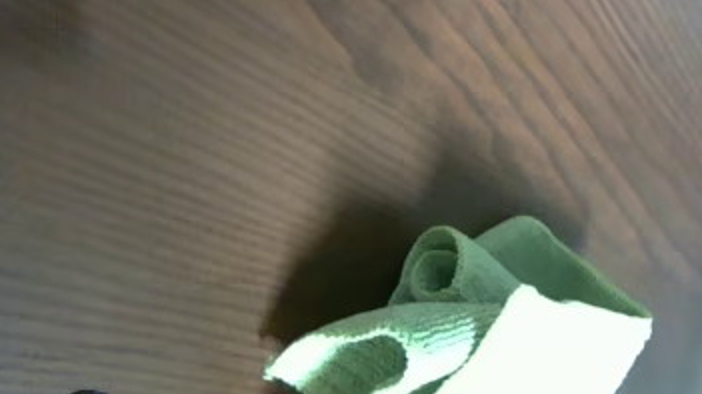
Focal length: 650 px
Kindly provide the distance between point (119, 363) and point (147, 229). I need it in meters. Approximately 0.038 m.
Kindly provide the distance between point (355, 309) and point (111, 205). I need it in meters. Approximately 0.098 m.
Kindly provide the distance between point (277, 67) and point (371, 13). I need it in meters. Approximately 0.037 m.
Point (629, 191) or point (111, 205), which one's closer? Point (111, 205), I think.
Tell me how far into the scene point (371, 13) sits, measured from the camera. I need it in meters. Approximately 0.201 m.
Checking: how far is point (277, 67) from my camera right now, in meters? The depth is 0.186 m.
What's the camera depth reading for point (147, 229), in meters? Close to 0.175 m.
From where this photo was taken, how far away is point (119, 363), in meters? Point (119, 363) sits about 0.181 m away.
